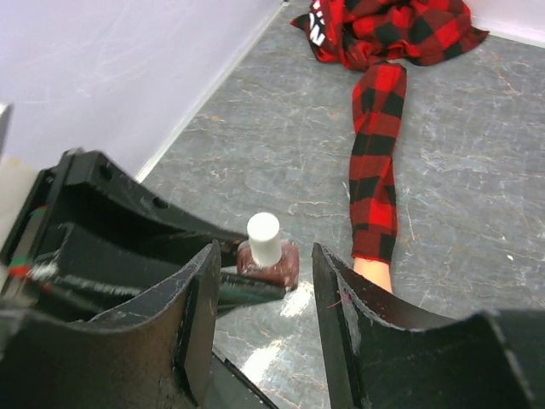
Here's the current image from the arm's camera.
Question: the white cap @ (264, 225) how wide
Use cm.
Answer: 1.5 cm

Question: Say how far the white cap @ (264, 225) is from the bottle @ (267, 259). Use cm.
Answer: 2.4 cm

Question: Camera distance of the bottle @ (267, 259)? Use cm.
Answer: 17.3 cm

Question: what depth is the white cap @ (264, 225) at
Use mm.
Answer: 158 mm

